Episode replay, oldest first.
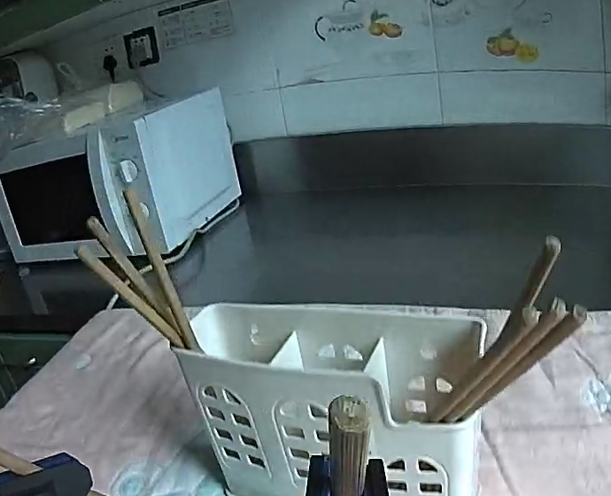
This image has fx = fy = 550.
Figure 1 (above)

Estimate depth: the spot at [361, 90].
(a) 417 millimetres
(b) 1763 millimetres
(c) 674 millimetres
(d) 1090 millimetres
(d)
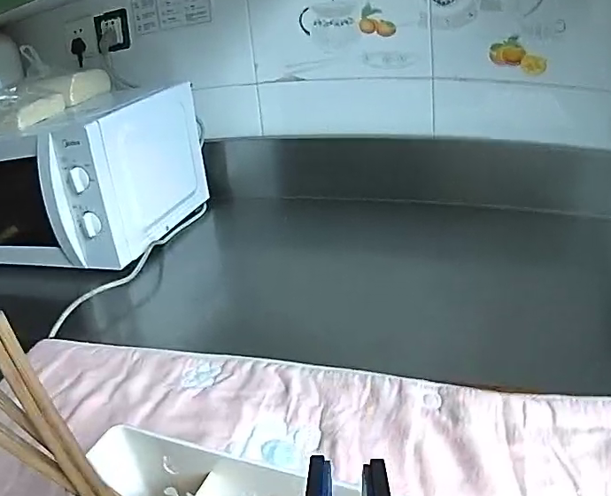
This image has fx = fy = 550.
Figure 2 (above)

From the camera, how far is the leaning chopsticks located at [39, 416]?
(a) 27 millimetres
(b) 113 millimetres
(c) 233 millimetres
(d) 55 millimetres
(c)
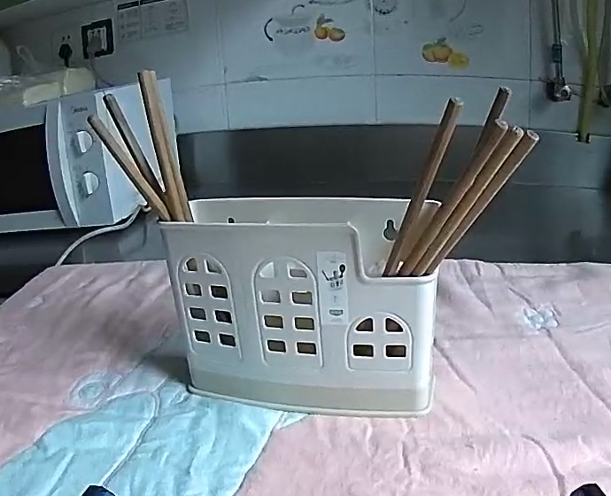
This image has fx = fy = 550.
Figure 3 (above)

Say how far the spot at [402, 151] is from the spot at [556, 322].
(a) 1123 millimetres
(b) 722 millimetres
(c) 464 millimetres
(b)
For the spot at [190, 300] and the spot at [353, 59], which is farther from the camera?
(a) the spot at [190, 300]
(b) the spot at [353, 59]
(b)
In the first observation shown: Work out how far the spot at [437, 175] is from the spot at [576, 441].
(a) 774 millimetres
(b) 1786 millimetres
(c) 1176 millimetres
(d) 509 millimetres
(a)
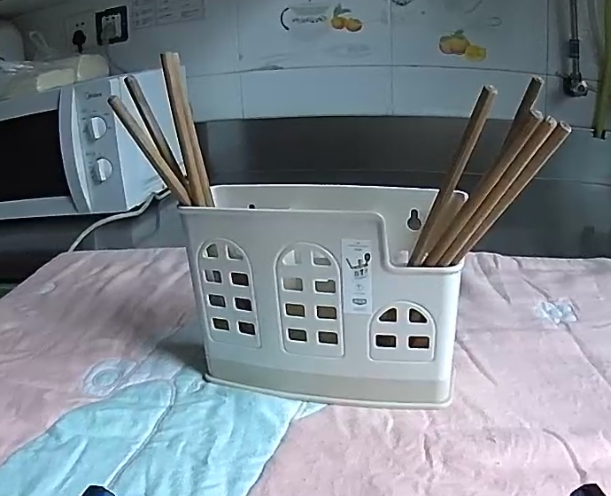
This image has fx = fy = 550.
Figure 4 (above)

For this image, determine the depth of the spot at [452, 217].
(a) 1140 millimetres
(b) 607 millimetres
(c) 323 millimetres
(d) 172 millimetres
(c)
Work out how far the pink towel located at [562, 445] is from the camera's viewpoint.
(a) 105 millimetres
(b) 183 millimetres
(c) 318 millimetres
(c)
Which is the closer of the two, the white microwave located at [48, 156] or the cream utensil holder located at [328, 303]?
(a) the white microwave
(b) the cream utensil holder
(b)
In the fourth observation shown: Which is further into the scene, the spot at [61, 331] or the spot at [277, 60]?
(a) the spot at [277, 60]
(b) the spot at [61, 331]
(a)
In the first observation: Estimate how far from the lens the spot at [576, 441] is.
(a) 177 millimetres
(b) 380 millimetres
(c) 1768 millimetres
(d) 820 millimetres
(b)
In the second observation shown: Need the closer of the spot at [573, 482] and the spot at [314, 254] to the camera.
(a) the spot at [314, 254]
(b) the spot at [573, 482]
(b)
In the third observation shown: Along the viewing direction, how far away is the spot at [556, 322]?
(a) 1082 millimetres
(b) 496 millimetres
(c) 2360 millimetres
(b)
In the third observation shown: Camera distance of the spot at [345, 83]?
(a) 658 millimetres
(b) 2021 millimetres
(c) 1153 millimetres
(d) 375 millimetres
(c)
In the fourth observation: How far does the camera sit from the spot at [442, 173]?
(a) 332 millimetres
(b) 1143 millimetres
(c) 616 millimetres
(b)
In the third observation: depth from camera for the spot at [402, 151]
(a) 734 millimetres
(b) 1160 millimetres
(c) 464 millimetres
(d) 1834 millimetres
(b)
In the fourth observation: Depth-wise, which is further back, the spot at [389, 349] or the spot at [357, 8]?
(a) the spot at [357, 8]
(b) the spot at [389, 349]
(a)
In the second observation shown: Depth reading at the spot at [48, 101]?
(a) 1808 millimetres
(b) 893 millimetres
(b)
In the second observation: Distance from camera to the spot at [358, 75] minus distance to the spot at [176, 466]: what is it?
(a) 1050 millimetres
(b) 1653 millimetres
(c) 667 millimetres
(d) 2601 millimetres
(c)
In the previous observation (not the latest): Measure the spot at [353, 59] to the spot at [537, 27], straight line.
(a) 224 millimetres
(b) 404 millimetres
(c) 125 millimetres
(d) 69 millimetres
(b)
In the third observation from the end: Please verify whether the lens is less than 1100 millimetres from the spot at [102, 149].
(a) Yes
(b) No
(a)
